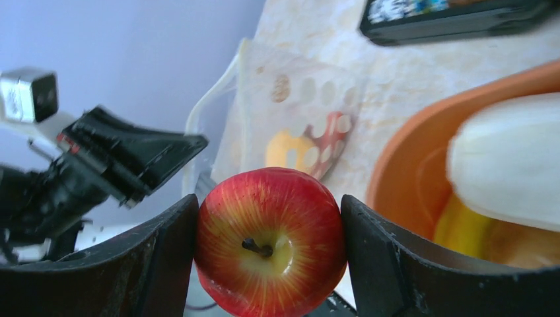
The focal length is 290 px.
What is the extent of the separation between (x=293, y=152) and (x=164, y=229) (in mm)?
306

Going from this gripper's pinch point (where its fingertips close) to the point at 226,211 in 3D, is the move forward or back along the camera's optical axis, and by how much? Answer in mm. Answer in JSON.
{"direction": "back", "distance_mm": 23}

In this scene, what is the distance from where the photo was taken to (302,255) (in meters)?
0.12

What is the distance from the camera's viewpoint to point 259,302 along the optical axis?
120mm

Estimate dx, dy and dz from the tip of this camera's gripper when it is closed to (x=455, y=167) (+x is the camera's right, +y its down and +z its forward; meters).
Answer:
(0.109, -0.016, 0.021)

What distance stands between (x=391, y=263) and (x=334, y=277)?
46 mm

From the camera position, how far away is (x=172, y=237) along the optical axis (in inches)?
4.01

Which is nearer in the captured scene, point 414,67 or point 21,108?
point 21,108

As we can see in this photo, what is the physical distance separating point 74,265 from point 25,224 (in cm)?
32.7

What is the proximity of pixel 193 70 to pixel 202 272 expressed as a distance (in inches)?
28.61

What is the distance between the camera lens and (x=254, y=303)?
120 millimetres

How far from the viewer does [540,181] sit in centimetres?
13.2

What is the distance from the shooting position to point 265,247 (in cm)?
12.6

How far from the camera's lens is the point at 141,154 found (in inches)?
11.66

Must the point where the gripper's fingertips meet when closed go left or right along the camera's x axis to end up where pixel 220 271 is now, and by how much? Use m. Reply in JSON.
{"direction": "left", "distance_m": 0.022}

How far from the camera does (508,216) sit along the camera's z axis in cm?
14.5

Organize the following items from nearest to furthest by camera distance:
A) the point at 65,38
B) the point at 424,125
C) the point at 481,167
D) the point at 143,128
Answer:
the point at 481,167 < the point at 424,125 < the point at 143,128 < the point at 65,38

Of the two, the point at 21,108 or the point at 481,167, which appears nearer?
the point at 481,167

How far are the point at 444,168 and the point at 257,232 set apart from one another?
162mm

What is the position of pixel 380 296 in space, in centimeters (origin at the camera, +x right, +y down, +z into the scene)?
(3.3, 4.5, 9.5)

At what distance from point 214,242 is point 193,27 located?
0.74m

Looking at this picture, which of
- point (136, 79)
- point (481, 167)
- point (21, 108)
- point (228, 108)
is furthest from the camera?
point (228, 108)

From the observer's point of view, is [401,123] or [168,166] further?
[401,123]

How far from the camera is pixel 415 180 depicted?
210 millimetres

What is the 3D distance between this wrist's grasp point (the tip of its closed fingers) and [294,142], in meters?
0.25

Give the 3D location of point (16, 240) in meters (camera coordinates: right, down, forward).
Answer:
(-0.282, 0.085, 0.302)

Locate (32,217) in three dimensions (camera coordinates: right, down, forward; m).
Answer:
(-0.261, 0.060, 0.297)
